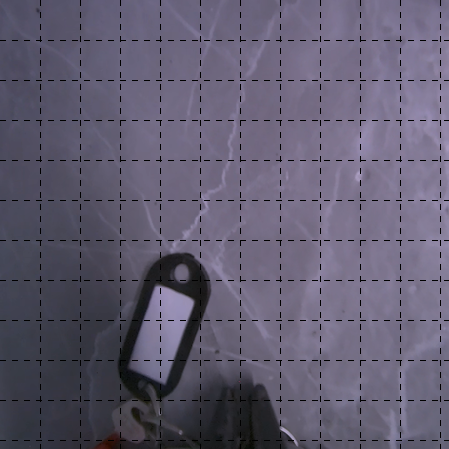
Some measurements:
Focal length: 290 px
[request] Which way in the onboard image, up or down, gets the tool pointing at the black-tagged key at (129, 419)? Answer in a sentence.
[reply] To face the black-tagged key at (129, 419) head-on, the arm should shift in its camera frame down.
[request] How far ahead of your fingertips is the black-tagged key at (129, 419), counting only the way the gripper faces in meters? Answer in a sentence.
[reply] Along the gripper's pointing direction, the black-tagged key at (129, 419) lies ahead of the fingertips by 0.007 m.
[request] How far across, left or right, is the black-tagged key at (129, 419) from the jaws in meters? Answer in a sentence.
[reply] The side offset from the fingertips to the black-tagged key at (129, 419) works out to 0.041 m to the left.
